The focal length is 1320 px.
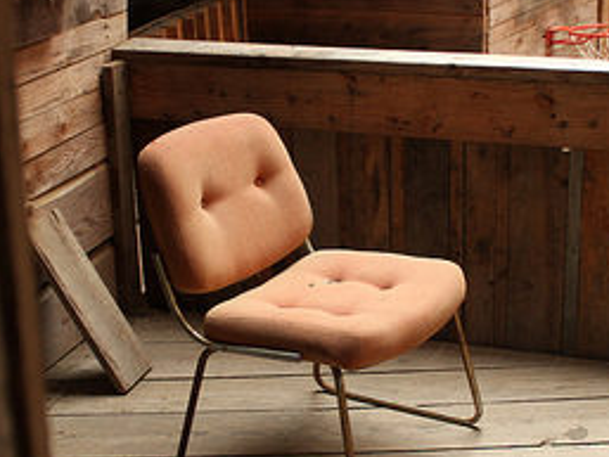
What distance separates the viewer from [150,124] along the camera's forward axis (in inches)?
146

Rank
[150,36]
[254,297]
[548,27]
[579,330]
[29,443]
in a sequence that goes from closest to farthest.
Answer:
[29,443]
[254,297]
[579,330]
[150,36]
[548,27]

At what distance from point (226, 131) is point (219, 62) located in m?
0.72

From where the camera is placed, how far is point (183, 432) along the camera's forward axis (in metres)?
2.86

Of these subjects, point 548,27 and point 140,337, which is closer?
point 140,337

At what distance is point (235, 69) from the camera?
358cm

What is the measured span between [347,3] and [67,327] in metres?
2.15

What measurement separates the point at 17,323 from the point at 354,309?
84.9 inches

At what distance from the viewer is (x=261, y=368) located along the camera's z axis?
11.3ft

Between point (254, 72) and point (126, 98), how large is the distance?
1.26 ft

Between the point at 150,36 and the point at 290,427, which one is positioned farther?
the point at 150,36

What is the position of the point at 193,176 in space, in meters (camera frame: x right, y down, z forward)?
(-0.23, -0.11, 2.78)

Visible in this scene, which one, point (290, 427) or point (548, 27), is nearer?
point (290, 427)

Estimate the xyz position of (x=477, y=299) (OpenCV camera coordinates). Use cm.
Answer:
(46, 19, 352)

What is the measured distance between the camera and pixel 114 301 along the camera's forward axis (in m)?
3.53

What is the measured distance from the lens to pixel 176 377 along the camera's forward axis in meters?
3.43

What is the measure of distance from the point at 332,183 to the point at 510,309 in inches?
23.1

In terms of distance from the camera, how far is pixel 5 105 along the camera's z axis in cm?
62

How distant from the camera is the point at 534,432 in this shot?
303 centimetres

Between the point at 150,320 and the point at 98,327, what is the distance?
0.45m

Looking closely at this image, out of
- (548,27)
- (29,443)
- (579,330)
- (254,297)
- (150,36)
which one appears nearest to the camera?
(29,443)

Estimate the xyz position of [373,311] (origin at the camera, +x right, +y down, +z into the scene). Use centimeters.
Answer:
(14, 17, 271)

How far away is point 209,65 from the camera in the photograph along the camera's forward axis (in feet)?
11.8
